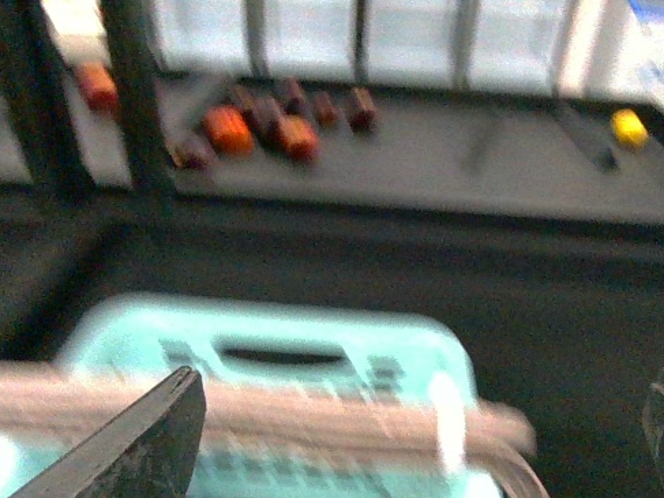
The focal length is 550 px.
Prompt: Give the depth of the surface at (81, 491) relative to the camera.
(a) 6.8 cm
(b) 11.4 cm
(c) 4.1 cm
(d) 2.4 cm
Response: (a) 6.8 cm

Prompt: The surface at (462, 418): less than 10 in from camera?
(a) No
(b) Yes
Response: (b) Yes

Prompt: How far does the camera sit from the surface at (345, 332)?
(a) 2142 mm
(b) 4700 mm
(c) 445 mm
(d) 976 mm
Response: (c) 445 mm

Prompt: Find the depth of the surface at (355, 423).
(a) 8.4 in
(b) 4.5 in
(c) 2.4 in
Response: (a) 8.4 in

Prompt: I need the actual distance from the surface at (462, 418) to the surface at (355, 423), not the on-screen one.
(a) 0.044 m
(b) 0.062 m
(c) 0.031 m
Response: (a) 0.044 m

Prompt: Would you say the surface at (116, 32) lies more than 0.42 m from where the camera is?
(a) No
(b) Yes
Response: (b) Yes

